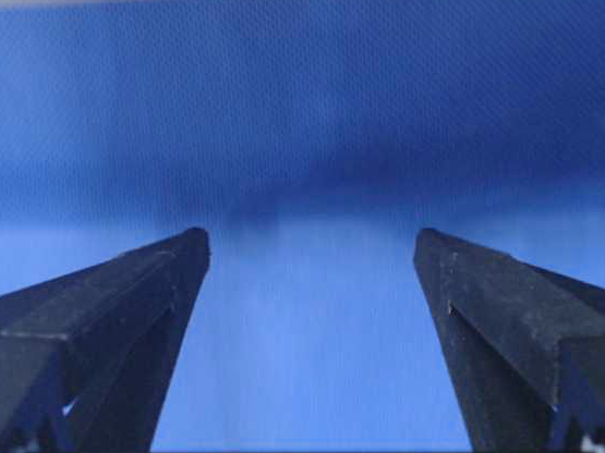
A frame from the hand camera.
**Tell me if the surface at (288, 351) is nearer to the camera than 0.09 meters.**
No

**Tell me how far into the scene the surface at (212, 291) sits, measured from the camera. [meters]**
0.190

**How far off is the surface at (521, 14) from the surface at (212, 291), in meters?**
0.104

